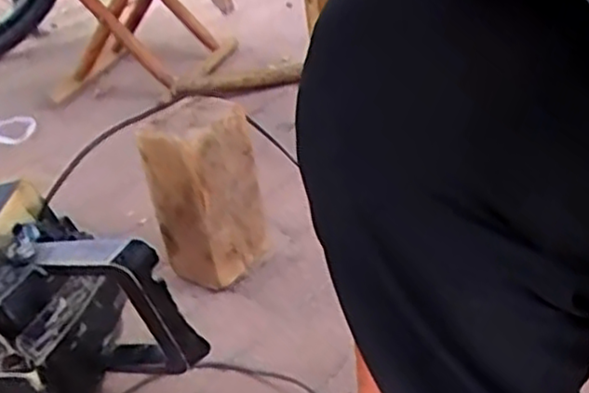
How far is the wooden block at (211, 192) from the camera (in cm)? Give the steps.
Endpoints: (183, 99), (231, 284)
Actual size ≈ 23.0 cm
Size in pixels = √((231 - 183)² + (284 - 99)²) = 191 px
Focal length ≈ 710 px
Distance from the camera = focal length · actual size / size in pixels = 710 · 23.0 / 191 = 85.5 cm
